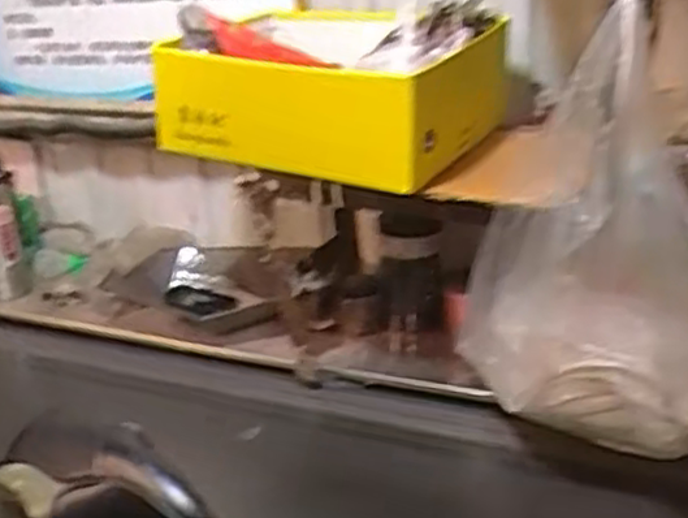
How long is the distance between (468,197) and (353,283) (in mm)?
379

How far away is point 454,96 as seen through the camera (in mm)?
1050

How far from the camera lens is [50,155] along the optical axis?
4.837 feet

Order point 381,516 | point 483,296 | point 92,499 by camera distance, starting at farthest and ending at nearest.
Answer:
point 483,296, point 381,516, point 92,499

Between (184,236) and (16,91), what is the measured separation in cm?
35.8

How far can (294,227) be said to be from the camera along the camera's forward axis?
1.250 m

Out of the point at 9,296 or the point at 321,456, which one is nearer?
the point at 321,456

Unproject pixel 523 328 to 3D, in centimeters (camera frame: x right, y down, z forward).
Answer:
(18.1, 7.1, 89.8)

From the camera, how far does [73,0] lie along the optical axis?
131.5 cm

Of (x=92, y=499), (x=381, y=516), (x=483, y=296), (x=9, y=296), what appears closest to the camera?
(x=92, y=499)

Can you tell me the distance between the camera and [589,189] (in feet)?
2.523

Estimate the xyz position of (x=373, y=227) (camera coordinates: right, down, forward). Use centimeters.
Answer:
(3.8, -4.1, 116.5)

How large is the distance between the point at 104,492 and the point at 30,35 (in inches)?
33.17

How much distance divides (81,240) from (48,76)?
0.282 metres

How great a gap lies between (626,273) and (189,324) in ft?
1.898

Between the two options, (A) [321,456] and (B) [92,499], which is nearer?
(B) [92,499]

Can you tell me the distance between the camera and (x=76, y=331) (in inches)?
49.43

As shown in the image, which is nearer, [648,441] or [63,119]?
[648,441]

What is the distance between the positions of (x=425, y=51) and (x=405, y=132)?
0.126m

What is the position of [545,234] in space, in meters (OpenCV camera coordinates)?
(0.195, -0.022, 0.868)

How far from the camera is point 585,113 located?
83.4cm

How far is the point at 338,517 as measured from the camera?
891mm

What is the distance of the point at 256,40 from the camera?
40.28 inches
